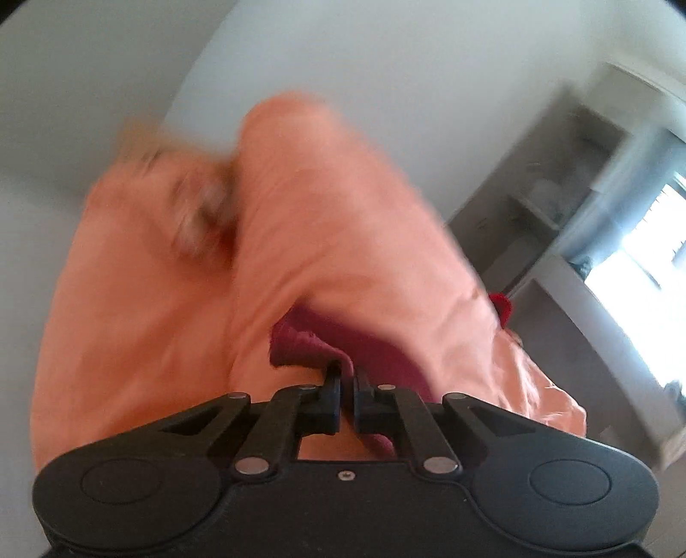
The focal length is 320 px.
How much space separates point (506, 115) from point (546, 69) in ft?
1.483

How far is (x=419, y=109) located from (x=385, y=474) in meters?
1.563

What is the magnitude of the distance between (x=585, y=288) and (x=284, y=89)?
70.27 inches

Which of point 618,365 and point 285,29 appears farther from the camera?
point 618,365

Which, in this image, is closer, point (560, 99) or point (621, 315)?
point (560, 99)

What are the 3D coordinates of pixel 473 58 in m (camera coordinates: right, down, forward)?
(0.588, -1.139, 1.142)

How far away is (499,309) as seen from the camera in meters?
1.188

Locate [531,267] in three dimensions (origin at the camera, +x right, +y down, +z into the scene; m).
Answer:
(0.954, -0.159, 1.512)

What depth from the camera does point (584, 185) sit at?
1822 mm

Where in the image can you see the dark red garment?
(316, 338)

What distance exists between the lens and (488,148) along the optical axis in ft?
5.186

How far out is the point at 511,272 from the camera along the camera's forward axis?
2.271m

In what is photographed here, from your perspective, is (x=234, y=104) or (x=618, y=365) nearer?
(x=234, y=104)

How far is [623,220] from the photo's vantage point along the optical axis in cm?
157.5

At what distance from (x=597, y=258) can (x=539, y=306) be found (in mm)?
582

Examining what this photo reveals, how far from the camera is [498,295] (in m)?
1.215

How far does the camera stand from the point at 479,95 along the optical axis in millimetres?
1317

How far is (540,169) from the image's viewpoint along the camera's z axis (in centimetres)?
180.8
